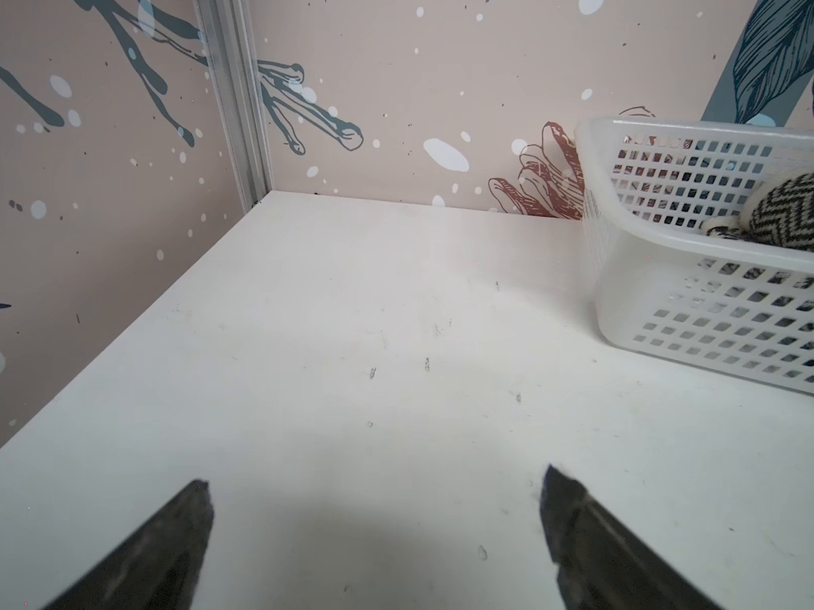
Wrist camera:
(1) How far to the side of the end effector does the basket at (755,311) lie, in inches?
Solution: Something like 8.6 in right.
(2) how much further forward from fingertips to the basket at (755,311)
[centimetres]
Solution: Looks like 11.1 cm.
